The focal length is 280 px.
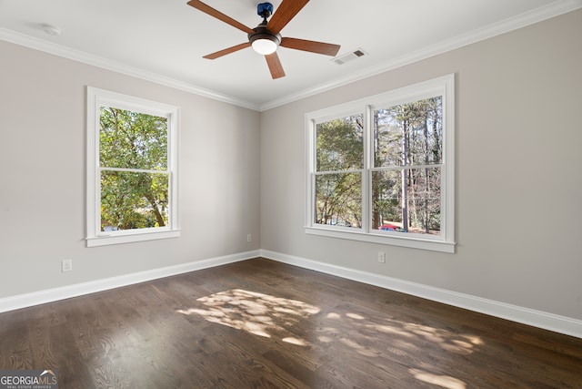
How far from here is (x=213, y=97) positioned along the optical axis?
464 cm

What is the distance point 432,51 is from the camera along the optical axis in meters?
3.19

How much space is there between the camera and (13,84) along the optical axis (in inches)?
115

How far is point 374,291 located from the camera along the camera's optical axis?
3.46 metres

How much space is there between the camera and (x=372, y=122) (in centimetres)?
384

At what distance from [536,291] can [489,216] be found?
76 cm

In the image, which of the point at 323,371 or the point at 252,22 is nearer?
the point at 323,371

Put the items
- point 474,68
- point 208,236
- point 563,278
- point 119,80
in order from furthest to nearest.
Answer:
point 208,236 → point 119,80 → point 474,68 → point 563,278

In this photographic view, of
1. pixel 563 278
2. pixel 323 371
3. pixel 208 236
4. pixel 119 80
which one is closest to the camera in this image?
pixel 323 371

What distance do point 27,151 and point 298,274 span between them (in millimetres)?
3532

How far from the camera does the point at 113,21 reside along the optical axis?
2705 mm

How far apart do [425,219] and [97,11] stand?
394cm

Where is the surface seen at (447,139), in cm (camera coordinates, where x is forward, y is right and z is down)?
(312, 172, -60)

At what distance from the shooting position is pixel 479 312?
113 inches

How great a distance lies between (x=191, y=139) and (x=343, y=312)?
3.27m

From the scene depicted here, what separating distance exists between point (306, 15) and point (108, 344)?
326cm

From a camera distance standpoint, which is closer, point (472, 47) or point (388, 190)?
point (472, 47)

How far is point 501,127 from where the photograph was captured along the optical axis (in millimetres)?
2785

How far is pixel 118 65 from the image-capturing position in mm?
3566

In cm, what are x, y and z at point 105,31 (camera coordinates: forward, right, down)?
(287, -187, -165)

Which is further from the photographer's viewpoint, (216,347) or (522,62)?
(522,62)

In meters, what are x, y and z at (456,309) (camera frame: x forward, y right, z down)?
(2.95, 1.73, 1.19)

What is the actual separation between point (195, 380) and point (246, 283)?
193cm
